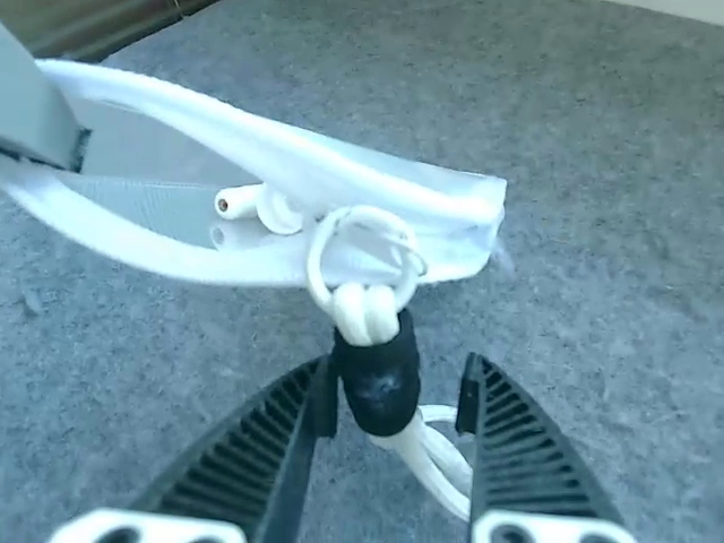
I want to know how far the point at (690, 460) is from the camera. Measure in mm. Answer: Somewhere near 190 millimetres.
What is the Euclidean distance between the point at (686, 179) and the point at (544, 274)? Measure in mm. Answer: Close to 100 millimetres.
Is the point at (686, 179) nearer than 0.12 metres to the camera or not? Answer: no
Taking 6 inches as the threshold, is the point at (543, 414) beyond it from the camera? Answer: no
